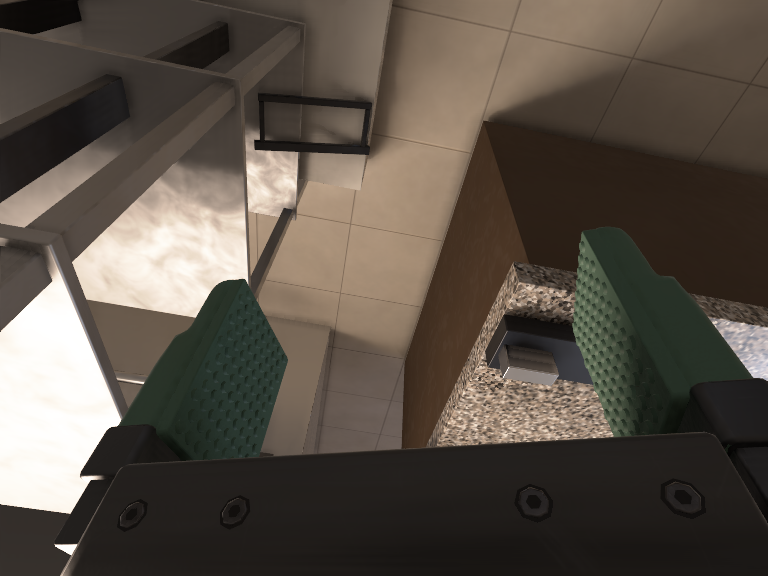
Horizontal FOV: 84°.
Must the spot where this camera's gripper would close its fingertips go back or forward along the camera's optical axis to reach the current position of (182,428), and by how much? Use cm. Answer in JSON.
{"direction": "back", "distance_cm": 3.9}

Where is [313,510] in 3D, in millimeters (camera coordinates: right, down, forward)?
(-10, 32, 62)

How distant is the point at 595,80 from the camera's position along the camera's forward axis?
1.044m

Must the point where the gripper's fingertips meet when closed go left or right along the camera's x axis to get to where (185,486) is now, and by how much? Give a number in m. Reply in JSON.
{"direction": "left", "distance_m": 0.041}

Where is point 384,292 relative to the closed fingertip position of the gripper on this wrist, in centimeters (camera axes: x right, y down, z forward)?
(-0.7, 1.1, 140.5)

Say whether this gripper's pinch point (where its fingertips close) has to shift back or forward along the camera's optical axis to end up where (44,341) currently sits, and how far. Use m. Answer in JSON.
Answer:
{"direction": "forward", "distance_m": 0.179}

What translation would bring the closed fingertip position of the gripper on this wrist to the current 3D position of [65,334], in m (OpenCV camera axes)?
(-0.235, 0.028, 0.172)

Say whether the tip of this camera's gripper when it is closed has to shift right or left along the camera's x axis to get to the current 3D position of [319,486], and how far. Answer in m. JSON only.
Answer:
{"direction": "left", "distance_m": 0.018}

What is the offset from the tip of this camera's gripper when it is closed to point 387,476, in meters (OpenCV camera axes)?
(-0.008, 0.023, -0.068)

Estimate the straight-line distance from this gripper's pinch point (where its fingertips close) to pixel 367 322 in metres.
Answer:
1.517

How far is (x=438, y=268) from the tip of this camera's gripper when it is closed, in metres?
1.246

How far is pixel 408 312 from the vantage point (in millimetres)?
1593

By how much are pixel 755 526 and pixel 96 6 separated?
43.80 inches

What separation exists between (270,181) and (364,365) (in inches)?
39.36

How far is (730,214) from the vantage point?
917 millimetres

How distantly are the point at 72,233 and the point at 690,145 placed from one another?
53.96 inches

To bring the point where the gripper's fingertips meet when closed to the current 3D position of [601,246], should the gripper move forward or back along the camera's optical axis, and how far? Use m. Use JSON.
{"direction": "back", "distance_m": 0.027}

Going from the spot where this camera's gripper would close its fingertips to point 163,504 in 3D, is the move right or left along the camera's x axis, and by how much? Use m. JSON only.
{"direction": "left", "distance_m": 0.044}

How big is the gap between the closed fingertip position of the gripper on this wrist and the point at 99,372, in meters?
0.310

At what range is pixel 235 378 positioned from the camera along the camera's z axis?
0.377 ft
